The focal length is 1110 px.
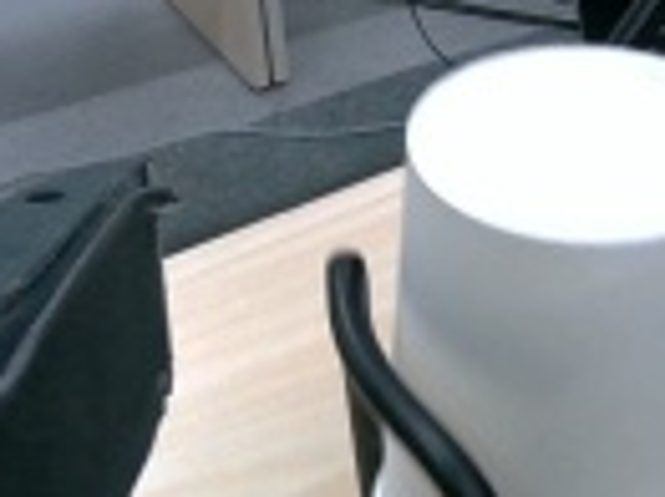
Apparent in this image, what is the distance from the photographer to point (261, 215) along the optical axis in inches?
59.69

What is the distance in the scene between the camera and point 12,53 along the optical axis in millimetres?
1934

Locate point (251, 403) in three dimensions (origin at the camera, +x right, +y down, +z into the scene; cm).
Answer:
(-2.3, 4.6, 34.4)

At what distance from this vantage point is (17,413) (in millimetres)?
78

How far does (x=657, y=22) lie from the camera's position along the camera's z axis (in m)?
1.419

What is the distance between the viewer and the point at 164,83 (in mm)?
1815

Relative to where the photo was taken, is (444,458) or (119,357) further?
(444,458)

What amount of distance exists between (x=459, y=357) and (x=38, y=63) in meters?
1.828

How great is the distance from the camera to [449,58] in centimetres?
178.4

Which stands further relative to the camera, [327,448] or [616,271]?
[327,448]

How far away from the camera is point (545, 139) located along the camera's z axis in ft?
0.540

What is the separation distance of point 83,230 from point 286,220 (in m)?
0.321

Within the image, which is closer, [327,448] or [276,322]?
[327,448]

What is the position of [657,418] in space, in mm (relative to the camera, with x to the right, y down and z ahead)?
(48, 25, 161)

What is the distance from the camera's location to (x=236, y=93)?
69.63 inches

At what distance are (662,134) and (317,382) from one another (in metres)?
0.199

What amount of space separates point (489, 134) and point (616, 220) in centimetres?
2.7

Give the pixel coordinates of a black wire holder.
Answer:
(444,469)
